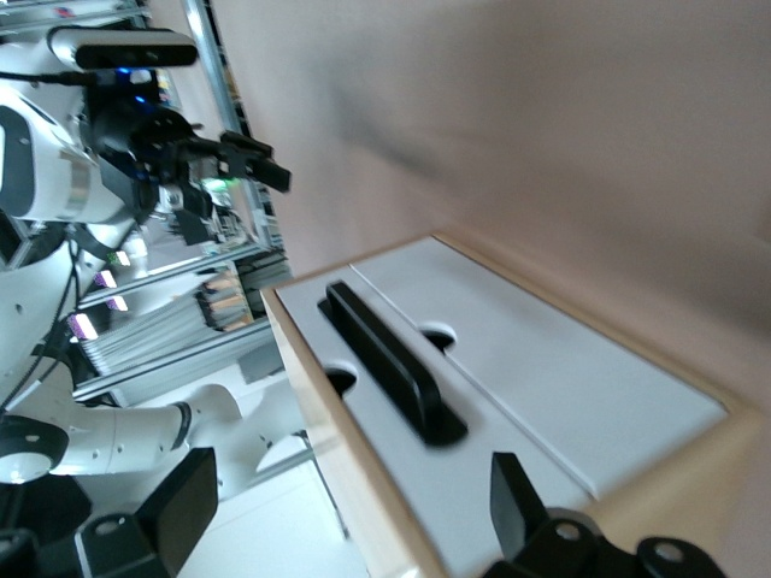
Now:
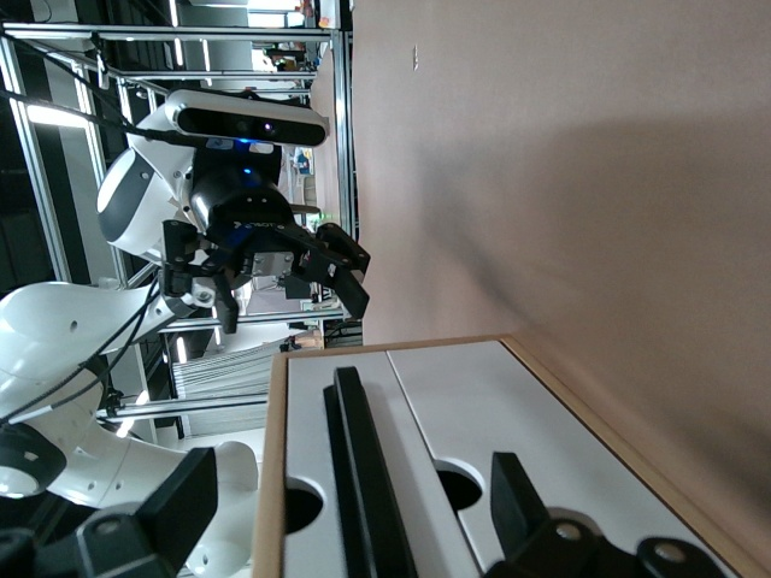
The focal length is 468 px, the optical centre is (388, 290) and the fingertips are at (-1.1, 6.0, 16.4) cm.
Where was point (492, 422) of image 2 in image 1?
[447, 293]
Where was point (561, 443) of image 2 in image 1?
[496, 295]
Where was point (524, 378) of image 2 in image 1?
[459, 259]
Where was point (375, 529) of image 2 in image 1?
[408, 365]
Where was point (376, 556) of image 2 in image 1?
[415, 377]
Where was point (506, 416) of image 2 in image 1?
[455, 287]
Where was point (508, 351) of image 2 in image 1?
[441, 242]
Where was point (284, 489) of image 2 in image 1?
[325, 374]
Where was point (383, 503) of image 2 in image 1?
[403, 355]
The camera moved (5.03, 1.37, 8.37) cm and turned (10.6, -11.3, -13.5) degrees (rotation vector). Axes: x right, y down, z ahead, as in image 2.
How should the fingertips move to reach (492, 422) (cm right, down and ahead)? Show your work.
Match in image 1: (447, 293)
Lens distortion: small
Without the rotation = (447, 293) rotated by (-10.6, 11.3, 13.5) degrees = (533, 409)
Disparity in x = 533 − 492 = 41 px
Pixels from centre = 533 − 388 = 145 px
Depth = (focal length × move right − pixels from centre × move ahead) ÷ disparity = (468 × 5.03 − 145 × 8.37) ÷ 41 = (2354.04 − 1213.65) ÷ 41 = 1140.39 ÷ 41 = 27.8 cm
Right of the camera = (x − centre x) × depth ÷ focal length = (492 − 388) × 27.8 ÷ 468 = 6.2 cm
Down from the camera = (y − centre y) × depth ÷ focal length = (422 − 290) × 27.8 ÷ 468 = 7.8 cm
From the fingertips = (right, down, depth) − fingertips = (6.2, 7.8, 27.8) − (-1.1, 6.0, 16.4) = (7.3, 1.8, 11.4) cm
Between the fingers? no
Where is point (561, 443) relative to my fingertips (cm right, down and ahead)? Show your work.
Match in image 1: (496, 295)
Lens distortion: small
Without the rotation = (496, 295) rotated by (-10.6, 11.3, 13.5) degrees = (587, 425)
Disparity in x = 587 − 561 = 26 px
Pixels from centre = 587 − 388 = 199 px
Depth = (focal length × move right − pixels from centre × move ahead) ÷ disparity = (468 × 5.03 − 199 × 8.37) ÷ 26 = (2354.04 − 1665.63) ÷ 26 = 688.41 ÷ 26 = 26.5 cm
Right of the camera = (x − centre x) × depth ÷ focal length = (561 − 388) × 26.5 ÷ 468 = 9.8 cm
Down from the camera = (y − centre y) × depth ÷ focal length = (443 − 290) × 26.5 ÷ 468 = 8.7 cm
From the fingertips = (right, down, depth) − fingertips = (9.8, 8.7, 26.5) − (-1.1, 6.0, 16.4) = (10.9, 2.7, 10.1) cm
Between the fingers? no
